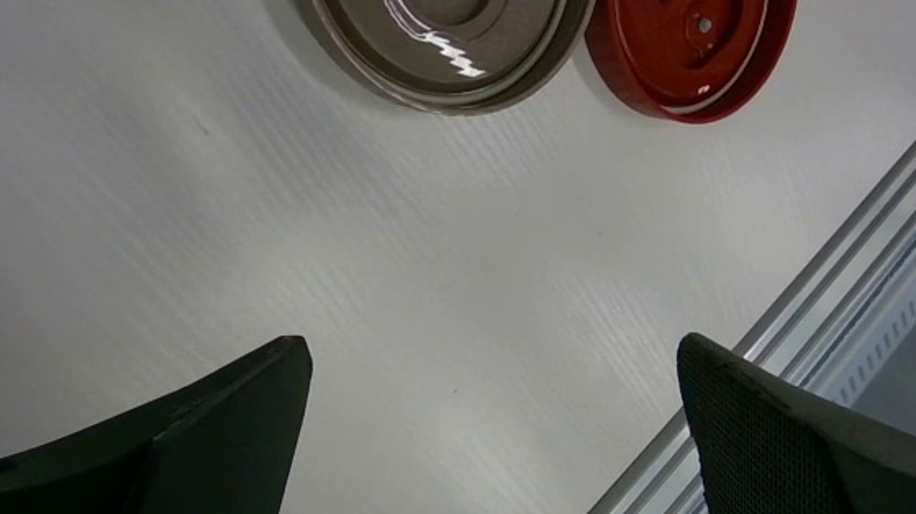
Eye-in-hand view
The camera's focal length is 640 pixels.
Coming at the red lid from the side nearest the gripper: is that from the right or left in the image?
left
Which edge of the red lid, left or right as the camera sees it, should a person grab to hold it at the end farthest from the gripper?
right
